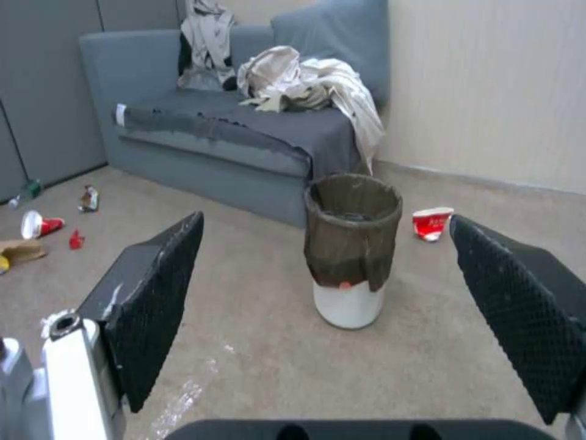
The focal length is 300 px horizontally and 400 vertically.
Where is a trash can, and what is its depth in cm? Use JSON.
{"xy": [354, 209], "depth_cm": 89.6}
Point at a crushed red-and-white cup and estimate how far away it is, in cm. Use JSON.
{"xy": [430, 222], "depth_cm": 109.8}
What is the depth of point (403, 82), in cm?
155.3
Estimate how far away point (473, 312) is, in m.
0.83
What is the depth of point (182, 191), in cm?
151.5
